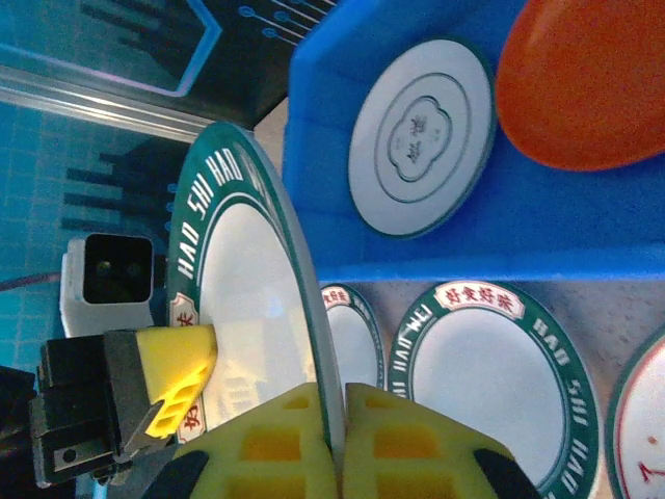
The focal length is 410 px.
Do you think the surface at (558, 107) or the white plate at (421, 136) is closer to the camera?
the surface at (558, 107)
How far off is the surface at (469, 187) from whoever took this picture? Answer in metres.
0.30 m
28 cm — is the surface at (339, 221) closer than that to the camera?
no
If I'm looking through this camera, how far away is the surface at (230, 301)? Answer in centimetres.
18 cm
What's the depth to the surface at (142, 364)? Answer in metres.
0.18 m
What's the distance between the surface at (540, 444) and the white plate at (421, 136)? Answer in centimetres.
25 cm
